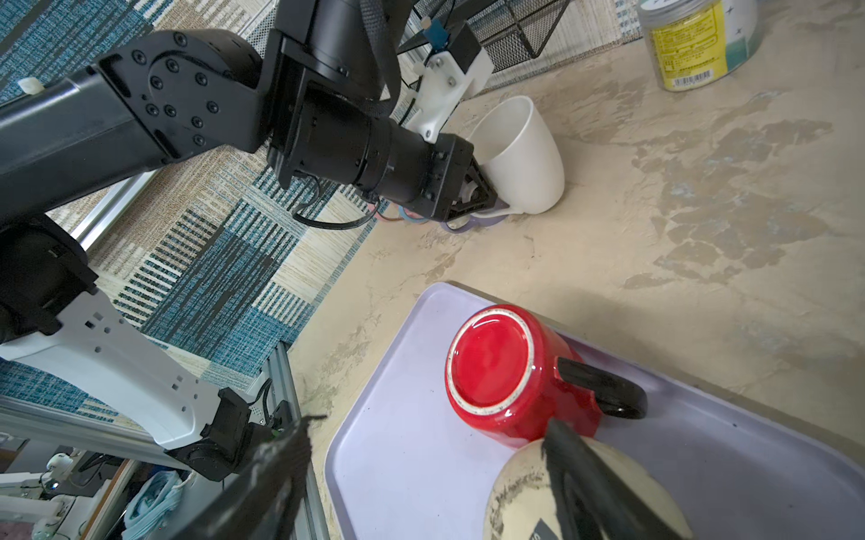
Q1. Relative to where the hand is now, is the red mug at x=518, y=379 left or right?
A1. right

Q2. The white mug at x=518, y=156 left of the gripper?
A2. no

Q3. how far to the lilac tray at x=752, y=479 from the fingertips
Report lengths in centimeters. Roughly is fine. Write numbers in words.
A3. nineteen centimetres

